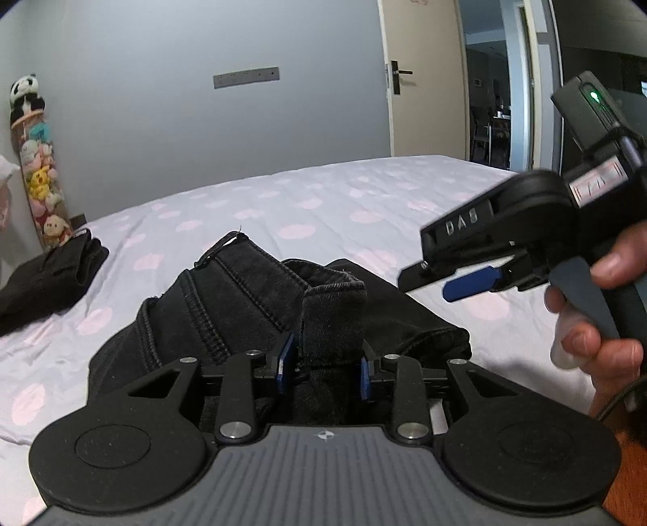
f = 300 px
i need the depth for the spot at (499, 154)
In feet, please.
11.0
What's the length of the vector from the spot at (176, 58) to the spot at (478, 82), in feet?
12.7
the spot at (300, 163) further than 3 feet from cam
Yep.
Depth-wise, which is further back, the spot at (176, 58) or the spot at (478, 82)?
spot at (478, 82)
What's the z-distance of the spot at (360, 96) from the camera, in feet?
5.9
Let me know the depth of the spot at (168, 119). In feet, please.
5.0
